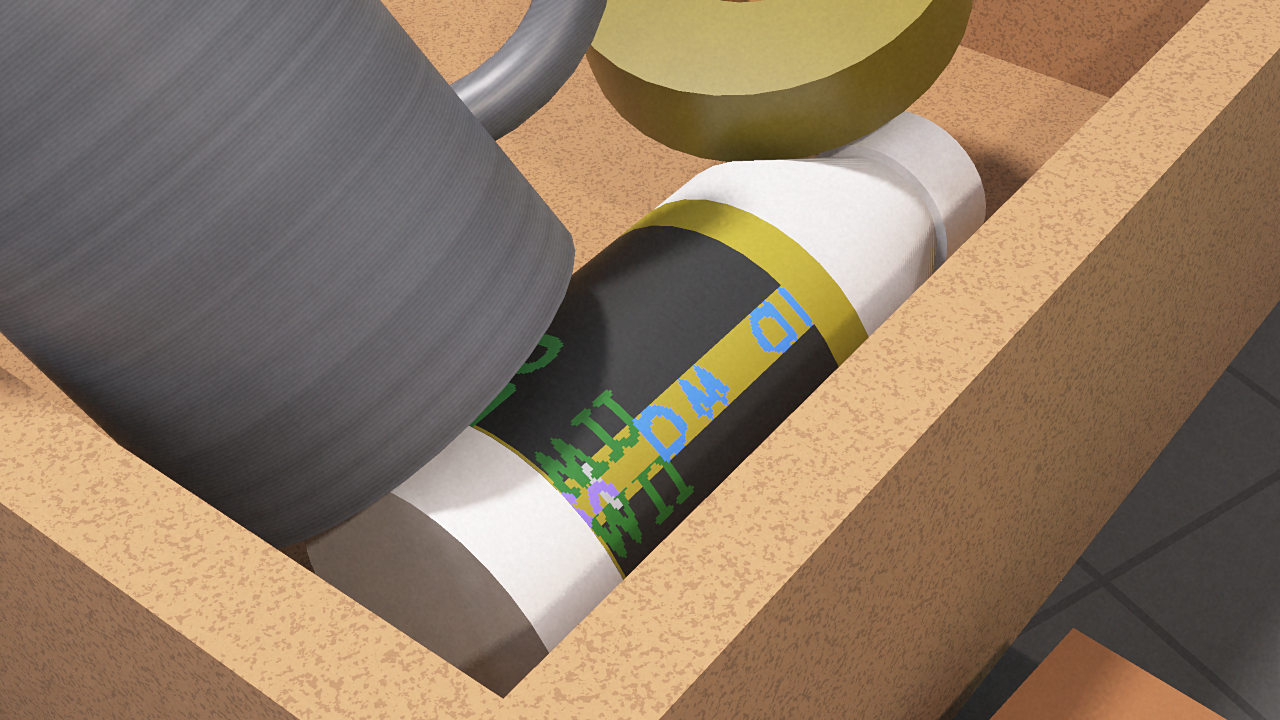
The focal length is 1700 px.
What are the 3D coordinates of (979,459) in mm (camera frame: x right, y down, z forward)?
(43, 13, 214)

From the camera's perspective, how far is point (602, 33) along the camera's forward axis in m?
0.282

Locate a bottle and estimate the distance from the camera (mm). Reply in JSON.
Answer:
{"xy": [652, 392], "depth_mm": 235}

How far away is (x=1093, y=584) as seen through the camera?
0.893ft

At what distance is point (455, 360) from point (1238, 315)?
15.5 centimetres

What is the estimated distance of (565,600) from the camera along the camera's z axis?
218 millimetres

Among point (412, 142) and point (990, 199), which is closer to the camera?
point (412, 142)

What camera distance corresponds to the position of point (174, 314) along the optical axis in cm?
19.9

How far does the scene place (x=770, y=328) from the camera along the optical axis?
247 mm

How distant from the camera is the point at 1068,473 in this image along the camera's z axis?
25.0 cm

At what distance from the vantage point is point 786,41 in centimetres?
27.3

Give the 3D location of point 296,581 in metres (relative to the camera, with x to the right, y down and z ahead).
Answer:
(-0.037, 0.024, 0.181)

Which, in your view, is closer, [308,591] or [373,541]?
[308,591]

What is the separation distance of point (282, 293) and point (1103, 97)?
225 millimetres

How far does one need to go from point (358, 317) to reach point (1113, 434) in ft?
0.402

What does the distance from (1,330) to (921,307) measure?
0.115 metres

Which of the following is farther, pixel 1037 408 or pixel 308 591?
pixel 1037 408

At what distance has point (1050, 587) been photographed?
10.61 inches
